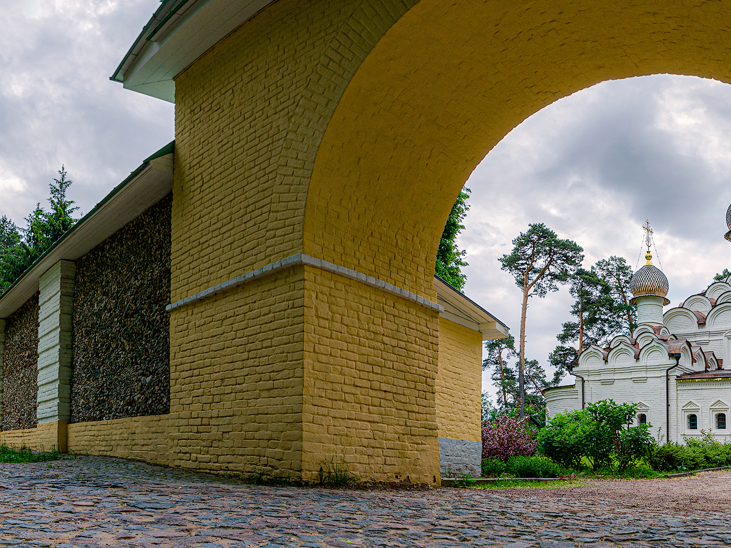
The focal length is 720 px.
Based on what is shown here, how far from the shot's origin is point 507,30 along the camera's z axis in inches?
293

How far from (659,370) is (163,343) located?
29617 millimetres

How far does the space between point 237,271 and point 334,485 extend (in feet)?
9.03

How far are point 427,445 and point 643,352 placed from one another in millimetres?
29015

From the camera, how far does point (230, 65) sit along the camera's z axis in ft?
30.2

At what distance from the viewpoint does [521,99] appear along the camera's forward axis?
28.8 ft

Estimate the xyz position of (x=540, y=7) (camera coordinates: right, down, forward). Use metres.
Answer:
(1.75, -2.66, 7.12)

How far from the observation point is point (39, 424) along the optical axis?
1461cm

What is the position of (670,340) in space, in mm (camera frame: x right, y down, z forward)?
(15148, 3276, 35810)

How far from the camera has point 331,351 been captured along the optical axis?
7.90m

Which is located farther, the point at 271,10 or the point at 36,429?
the point at 36,429

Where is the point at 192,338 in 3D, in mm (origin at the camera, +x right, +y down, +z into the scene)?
(-2227, 826, 9335)

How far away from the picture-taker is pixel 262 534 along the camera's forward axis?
4.43m

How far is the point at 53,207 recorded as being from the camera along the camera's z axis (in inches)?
1148

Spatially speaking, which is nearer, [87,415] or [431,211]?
[431,211]

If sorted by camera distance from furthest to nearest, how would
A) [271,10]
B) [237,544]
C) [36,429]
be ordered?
1. [36,429]
2. [271,10]
3. [237,544]

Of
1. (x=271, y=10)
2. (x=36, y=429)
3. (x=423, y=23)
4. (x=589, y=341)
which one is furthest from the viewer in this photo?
(x=589, y=341)

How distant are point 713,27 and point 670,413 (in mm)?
30339

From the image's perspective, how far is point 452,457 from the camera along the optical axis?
1394 centimetres

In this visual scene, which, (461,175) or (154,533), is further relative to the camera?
(461,175)

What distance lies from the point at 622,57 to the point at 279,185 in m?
4.12

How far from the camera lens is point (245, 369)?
8291 millimetres

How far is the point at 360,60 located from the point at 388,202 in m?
2.05
